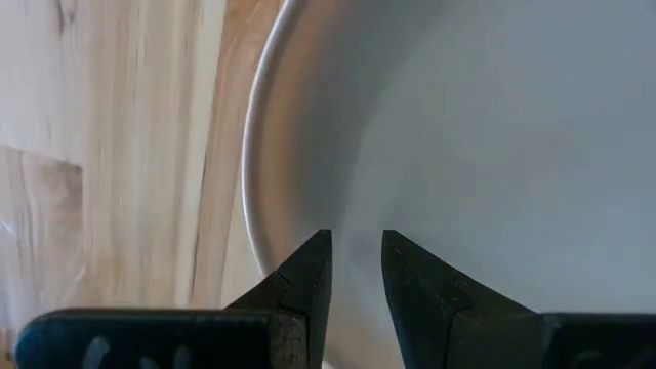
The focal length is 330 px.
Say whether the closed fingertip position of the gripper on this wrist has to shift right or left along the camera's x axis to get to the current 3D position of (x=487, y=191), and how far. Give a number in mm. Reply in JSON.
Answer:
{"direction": "right", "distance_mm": 44}

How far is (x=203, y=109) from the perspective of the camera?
11.1 cm

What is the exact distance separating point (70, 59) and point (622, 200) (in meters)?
0.19

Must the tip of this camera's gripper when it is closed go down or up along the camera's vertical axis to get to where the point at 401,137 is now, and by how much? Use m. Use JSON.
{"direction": "up", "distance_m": 0.035}

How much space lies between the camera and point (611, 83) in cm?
9.8

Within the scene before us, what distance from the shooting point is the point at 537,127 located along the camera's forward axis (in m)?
0.10

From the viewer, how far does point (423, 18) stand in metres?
0.10

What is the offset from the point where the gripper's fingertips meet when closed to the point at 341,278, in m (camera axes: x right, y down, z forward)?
(-0.006, 0.016, 0.019)

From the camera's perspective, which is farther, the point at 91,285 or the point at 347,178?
the point at 91,285

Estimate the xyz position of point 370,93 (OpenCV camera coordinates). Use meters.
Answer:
(0.013, -0.030, 0.105)

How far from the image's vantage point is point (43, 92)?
0.369 feet

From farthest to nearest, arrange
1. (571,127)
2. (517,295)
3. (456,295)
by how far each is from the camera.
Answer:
1. (517,295)
2. (571,127)
3. (456,295)

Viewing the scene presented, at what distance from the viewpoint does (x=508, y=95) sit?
102mm

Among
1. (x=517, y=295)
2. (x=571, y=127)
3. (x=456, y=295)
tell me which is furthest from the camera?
(x=517, y=295)

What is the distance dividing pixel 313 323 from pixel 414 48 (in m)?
0.08

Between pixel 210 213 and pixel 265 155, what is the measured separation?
0.03 metres

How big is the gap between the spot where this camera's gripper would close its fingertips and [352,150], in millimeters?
32

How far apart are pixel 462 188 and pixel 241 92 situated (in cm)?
8.1

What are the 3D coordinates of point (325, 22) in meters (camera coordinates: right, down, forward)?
(-0.001, -0.049, 0.098)

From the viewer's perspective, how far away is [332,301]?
0.13 meters

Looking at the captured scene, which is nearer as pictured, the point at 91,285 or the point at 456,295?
the point at 456,295

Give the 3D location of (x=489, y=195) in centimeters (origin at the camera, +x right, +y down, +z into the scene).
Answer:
(5.5, 0.3, 11.5)

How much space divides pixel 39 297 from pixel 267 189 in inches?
4.65

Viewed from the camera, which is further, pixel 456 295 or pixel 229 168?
pixel 229 168

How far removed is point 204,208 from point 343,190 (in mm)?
52

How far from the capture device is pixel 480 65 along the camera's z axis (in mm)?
99

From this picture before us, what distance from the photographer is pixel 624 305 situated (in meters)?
0.12
